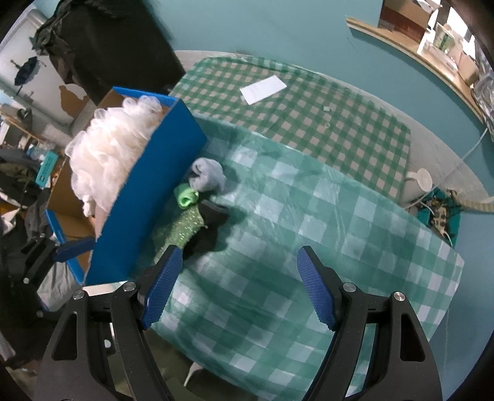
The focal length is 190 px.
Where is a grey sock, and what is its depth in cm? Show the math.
Position in the image: (208, 177)
Opposite edges: (205, 191), (210, 159)
Size in the image = √((210 - 205)² + (191 - 159)²) = 32 px
Physical size ≈ 4.6 cm
Depth = focal length × physical size / size in the image = 190 × 4.6 / 32 = 27.3 cm
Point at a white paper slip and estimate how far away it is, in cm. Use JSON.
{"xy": [268, 87], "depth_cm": 72.8}
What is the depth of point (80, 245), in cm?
14.8
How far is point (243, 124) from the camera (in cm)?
70.9
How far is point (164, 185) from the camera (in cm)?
28.0
